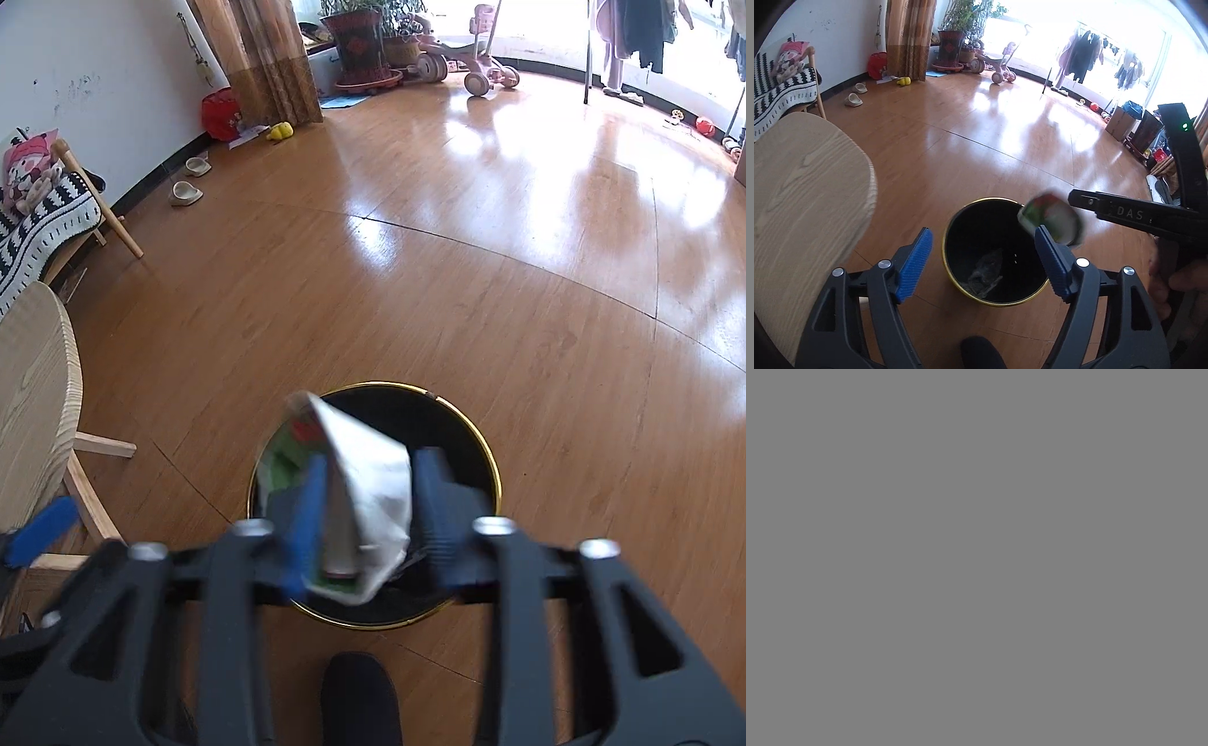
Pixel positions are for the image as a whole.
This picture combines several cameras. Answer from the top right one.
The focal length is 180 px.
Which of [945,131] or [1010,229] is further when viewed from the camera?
[945,131]

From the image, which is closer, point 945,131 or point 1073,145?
point 945,131

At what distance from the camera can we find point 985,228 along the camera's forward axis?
487 mm

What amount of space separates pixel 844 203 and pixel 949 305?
462mm

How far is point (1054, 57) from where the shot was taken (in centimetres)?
207.7

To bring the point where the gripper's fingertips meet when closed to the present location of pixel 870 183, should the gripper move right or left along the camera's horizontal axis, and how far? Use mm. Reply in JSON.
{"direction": "left", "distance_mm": 114}

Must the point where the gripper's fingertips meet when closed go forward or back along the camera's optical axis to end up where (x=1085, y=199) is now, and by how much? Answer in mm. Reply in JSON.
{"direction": "forward", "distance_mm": 22}

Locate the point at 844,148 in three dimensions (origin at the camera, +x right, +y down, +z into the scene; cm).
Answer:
(-18.2, -4.8, 17.6)

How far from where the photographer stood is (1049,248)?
8.6cm

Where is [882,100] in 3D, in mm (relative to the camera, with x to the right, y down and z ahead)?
(-842, -713, 1174)

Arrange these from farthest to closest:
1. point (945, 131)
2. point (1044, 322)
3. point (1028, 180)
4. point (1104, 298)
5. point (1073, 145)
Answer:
point (1073, 145) → point (945, 131) → point (1028, 180) → point (1104, 298) → point (1044, 322)

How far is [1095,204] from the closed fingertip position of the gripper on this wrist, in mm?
106

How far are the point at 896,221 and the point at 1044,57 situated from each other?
9.849 ft

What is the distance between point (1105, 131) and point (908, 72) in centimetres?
248.7

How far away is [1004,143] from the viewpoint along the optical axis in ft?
3.350

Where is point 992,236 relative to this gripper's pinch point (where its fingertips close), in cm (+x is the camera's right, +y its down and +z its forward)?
(3.4, 12.3, 38.2)

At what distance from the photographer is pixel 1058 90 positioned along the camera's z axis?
2.333m

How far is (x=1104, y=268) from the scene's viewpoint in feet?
1.916

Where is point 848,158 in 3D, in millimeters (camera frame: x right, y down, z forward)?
(-163, -32, 167)

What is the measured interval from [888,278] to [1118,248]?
101.6 cm

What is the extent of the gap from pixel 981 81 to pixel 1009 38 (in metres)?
1.047

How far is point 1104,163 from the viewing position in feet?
3.909

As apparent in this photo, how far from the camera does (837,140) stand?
18.3 centimetres

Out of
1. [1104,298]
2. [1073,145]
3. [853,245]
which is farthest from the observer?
[1073,145]

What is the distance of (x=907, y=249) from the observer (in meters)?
0.083

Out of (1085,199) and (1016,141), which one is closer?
(1085,199)

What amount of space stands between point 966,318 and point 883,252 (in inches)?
13.60
